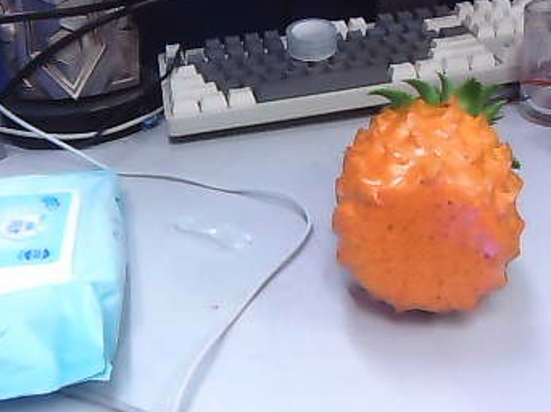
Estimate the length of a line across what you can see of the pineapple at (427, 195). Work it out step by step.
Real size ≈ 9.2 cm
Edge pixels: (336, 199), (521, 192)
Apparent size = sqrt((521 - 336)^2 + (199 - 192)^2) = 185 px
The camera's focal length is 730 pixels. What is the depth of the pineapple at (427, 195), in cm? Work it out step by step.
Depth = focal length * real size / apparent size = 730 * 9.2 / 185 = 36.3 cm
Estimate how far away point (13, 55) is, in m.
0.648
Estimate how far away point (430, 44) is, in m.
0.680
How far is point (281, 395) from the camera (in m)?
0.350
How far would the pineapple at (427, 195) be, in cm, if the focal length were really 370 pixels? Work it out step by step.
Depth = focal length * real size / apparent size = 370 * 9.2 / 185 = 18.4 cm
